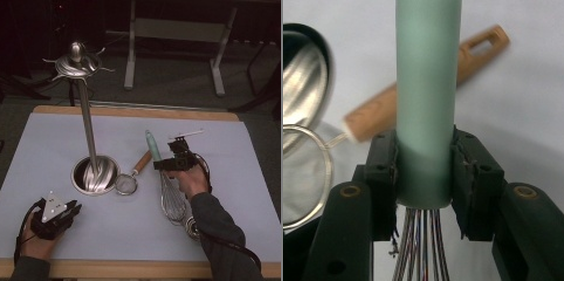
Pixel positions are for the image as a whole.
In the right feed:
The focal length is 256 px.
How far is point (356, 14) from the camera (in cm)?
22.8
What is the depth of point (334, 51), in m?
0.224
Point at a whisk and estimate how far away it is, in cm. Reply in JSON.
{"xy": [427, 100], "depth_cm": 8.8}
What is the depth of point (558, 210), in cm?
6.3
